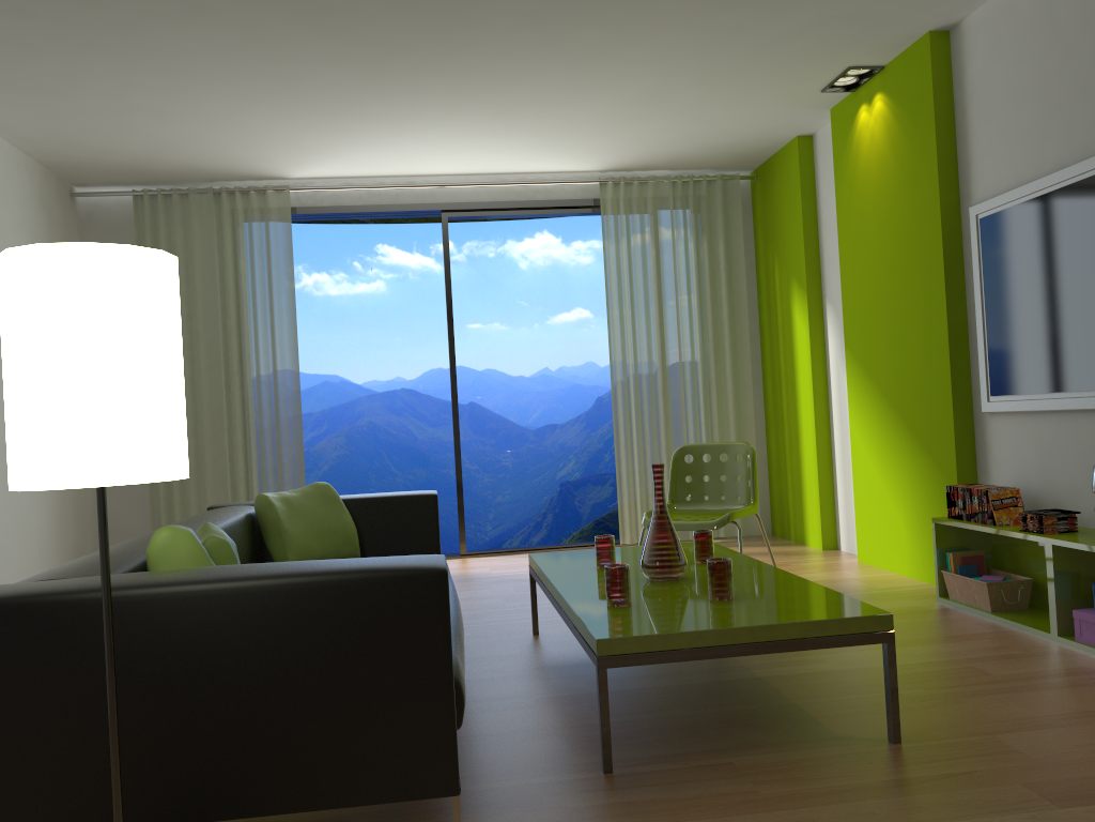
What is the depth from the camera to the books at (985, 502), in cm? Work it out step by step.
Edge pixels: (946, 502), (1024, 508)
Real span across the view ≈ 33.5 cm
Apparent span = √((1024 − 946)² + (508 − 502)²) = 78 px
Focal length ≈ 950 px
Distance from the camera = focal length × real span / apparent span = 950 × 33.5 / 78 = 408.0 cm
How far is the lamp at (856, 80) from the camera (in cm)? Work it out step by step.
Edge pixels: (821, 91), (883, 65)
Real span across the view ≈ 35.9 cm
Apparent span = √((883 − 821)² + (91 − 65)²) = 67 px
Distance from the camera = focal length × real span / apparent span = 950 × 35.9 / 67 = 509.0 cm
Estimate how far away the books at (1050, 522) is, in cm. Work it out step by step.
Edge pixels: (1021, 521), (1077, 521)
Real span across the view ≈ 21.8 cm
Apparent span = 1077 − 1021 = 56 px
Distance from the camera = focal length × real span / apparent span = 950 × 21.8 / 56 = 369.8 cm
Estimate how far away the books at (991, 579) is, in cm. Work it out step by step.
Edge pixels: (975, 579), (1012, 579)
Real span across the view ≈ 15.5 cm
Apparent span = 1012 − 975 = 37 px
Distance from the camera = focal length × real span / apparent span = 950 × 15.5 / 37 = 398.0 cm
